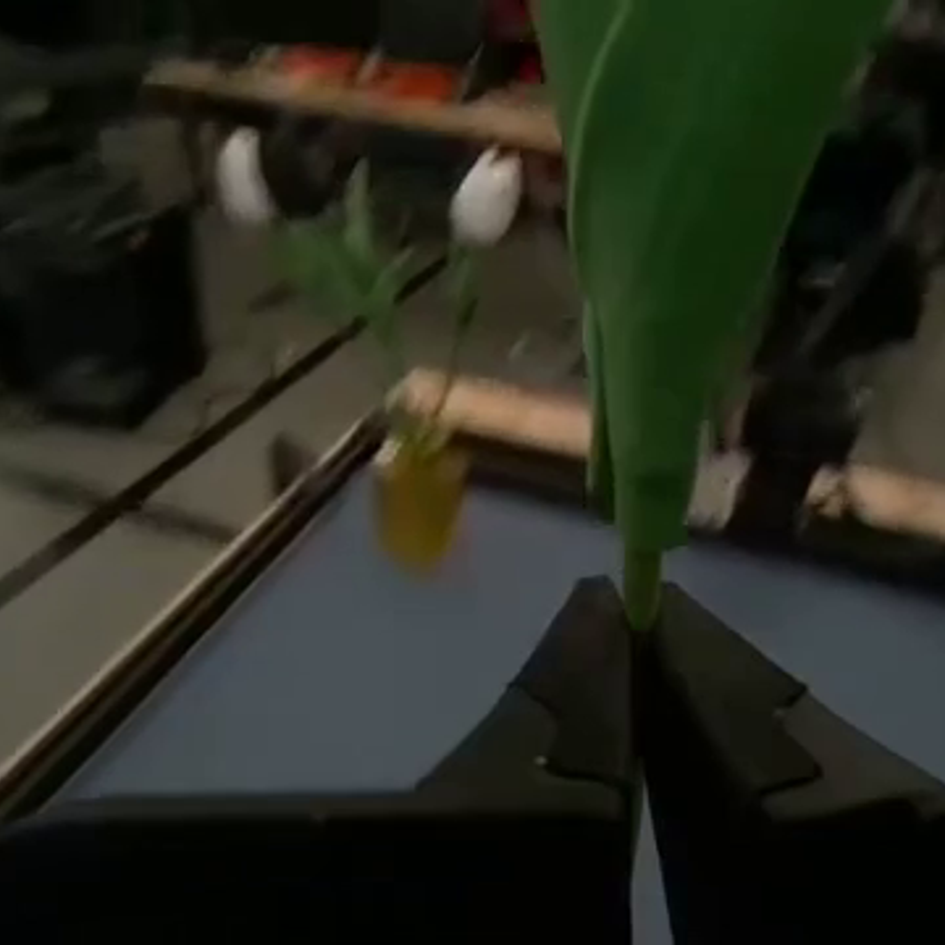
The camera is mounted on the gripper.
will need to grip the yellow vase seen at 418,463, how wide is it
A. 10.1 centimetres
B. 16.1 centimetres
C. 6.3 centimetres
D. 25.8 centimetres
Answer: C
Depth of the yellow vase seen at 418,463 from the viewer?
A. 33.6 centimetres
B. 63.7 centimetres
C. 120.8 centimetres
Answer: B
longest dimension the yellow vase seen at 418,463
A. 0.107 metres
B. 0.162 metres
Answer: A
